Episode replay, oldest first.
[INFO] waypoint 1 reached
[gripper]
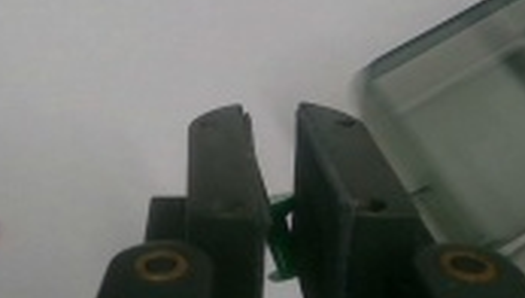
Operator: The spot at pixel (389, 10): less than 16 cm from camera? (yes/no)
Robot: No
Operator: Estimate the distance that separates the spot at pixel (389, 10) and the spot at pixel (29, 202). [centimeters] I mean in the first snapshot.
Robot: They're about 12.3 cm apart.
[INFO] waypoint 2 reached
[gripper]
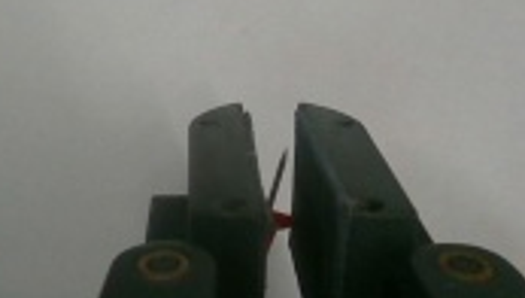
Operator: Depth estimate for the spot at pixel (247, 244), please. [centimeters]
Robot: Depth: 7.6 cm.
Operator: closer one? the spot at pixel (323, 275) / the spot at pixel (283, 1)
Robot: The spot at pixel (323, 275) is in front.
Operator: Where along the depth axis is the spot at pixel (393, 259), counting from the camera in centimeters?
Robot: About 7.6 cm from the camera.
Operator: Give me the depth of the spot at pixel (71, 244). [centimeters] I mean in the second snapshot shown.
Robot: That's 13.3 cm.
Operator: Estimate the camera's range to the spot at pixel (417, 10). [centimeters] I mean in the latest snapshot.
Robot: Estimated at 14.8 cm.
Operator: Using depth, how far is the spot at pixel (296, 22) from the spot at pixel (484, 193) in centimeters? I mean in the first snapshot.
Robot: That's roughly 7.4 cm.
